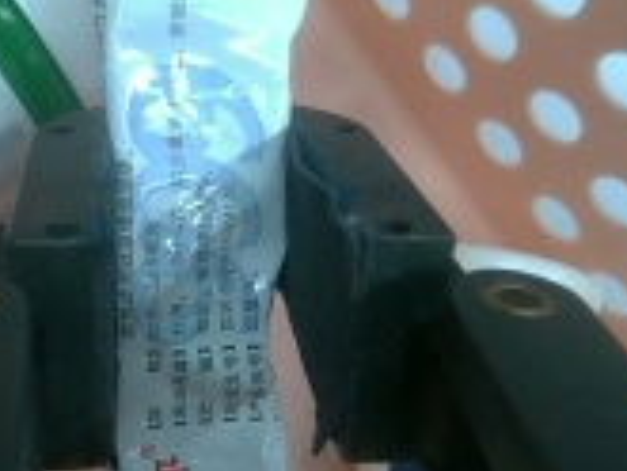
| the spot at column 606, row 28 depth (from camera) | 10.8 cm. |
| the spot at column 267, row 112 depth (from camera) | 9.0 cm. |
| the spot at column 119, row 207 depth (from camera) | 8.8 cm. |
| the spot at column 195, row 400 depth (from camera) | 9.2 cm. |
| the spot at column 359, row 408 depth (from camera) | 8.7 cm. |
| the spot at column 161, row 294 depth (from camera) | 9.2 cm. |
